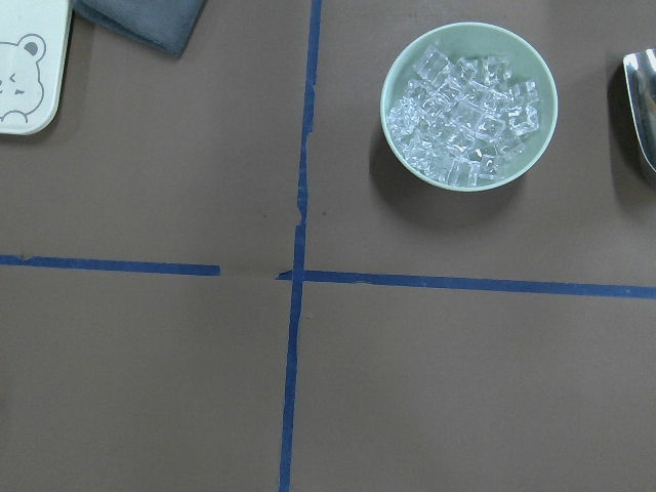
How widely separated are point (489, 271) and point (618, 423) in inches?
6.49

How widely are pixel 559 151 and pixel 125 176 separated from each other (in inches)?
15.67

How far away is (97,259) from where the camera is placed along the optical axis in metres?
0.447

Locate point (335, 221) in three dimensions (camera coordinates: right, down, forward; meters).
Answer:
(0.006, -0.021, 0.430)

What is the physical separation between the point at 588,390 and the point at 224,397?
1.034 feet

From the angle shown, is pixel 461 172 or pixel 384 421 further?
pixel 384 421

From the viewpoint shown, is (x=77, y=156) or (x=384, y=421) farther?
(x=77, y=156)

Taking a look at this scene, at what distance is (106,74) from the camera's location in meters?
0.460

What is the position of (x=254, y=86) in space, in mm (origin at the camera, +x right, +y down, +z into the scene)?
(-70, -149, 447)

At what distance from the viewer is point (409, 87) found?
0.395m

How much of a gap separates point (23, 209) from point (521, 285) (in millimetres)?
470

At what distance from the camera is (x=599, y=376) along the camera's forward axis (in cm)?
40.1

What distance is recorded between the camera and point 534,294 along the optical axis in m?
0.411

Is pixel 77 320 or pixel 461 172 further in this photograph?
pixel 77 320

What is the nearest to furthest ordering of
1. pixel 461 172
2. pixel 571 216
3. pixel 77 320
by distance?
pixel 461 172 → pixel 571 216 → pixel 77 320

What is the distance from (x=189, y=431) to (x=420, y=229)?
27.7cm

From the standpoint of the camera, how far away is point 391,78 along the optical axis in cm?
37.7

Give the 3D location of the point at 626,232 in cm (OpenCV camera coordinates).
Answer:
(25.7, -1.1, 40.8)

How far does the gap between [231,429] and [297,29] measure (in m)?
0.375

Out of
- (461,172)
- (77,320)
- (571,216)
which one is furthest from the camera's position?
(77,320)

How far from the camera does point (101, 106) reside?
0.458 meters

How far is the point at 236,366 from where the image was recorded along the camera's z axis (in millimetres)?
428

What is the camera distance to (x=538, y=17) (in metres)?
0.429
